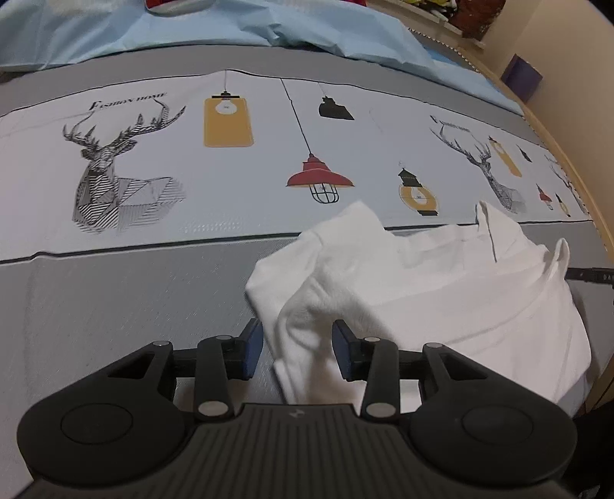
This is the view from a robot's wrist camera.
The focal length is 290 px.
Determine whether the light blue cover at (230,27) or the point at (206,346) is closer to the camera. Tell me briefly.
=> The point at (206,346) is in front.
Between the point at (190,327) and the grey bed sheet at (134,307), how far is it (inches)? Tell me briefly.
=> Approximately 2.0 inches.
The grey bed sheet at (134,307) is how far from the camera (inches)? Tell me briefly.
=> The grey bed sheet at (134,307) sits about 8.0 inches away.
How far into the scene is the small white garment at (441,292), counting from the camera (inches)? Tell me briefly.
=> About 10.0 inches from the camera.
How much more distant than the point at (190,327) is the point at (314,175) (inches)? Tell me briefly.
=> My estimate is 4.3 inches.
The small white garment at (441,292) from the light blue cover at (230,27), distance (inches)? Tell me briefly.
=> Looks like 25.5 inches.
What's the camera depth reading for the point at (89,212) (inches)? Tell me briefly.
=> About 9.0 inches from the camera.
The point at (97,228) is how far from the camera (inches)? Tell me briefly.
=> The point at (97,228) sits about 8.8 inches away.
